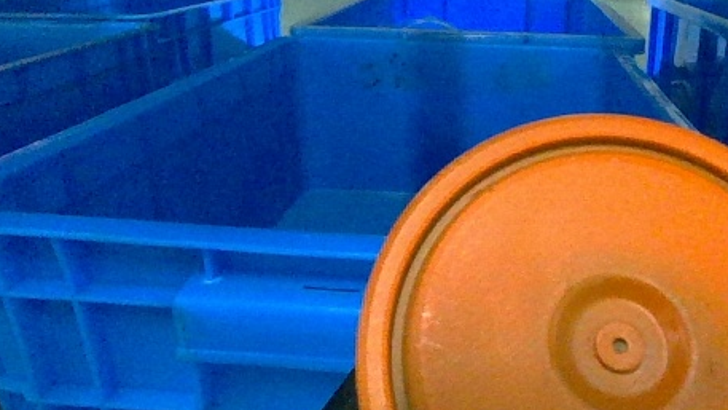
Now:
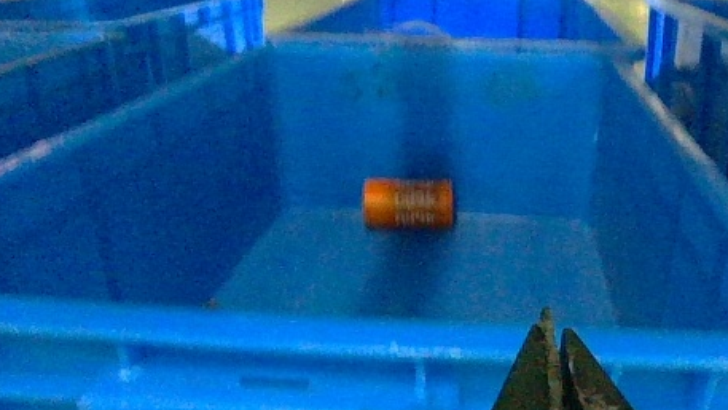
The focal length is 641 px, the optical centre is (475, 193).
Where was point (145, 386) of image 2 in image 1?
[227, 291]
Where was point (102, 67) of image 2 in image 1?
[138, 56]
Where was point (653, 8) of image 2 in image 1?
[655, 8]
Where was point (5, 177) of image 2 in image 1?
[80, 138]
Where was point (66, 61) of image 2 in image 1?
[107, 48]
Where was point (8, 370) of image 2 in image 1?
[111, 281]
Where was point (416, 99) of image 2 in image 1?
[431, 87]
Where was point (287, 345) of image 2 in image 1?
[345, 254]
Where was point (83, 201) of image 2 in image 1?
[141, 164]
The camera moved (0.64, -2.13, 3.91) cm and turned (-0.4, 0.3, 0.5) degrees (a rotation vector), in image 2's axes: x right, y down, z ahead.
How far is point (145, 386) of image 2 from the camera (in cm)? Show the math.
In image 1: (227, 291)
Lens distortion: small
With the camera's turn undone = (227, 291) rotated by (0.4, -0.3, -0.5) degrees = (224, 289)
Parallax in y = 289 - 386 = -97 px
Pixels from centre = 289 - 193 = 96 px
Depth = (focal length * move down - pixels from centre * move ahead) / parallax = (641 * (-2.13) - 96 * 3.91) / (-97) = (-1365.33 - 375.36) / (-97) = -1740.69 / (-97) = 17.9 cm
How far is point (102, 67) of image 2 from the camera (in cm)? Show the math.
In image 1: (138, 56)
Lens distortion: small
With the camera's turn undone = (138, 56) rotated by (0.4, -0.3, -0.5) degrees = (132, 54)
Parallax in x = 132 - 102 = 30 px
Pixels from centre = 132 - 475 = -343 px
Depth = (focal length * move right - pixels from centre * move ahead) / parallax = (641 * 0.64 - (-343) * 3.91) / 30 = (410.24 - (-1341.13)) / 30 = 1751.37 / 30 = 58.4 cm
